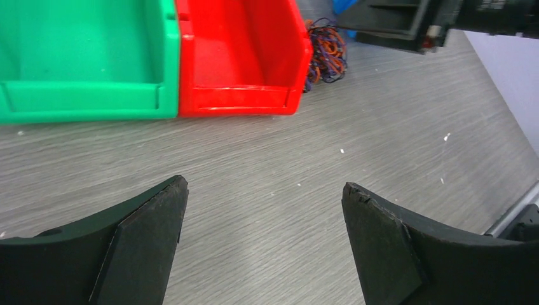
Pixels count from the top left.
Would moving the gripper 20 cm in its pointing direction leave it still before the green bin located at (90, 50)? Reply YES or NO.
NO
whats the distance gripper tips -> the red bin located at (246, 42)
23.6 cm
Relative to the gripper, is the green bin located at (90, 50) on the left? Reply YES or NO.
YES
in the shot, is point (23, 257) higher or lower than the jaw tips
lower
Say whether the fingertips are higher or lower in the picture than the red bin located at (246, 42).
lower
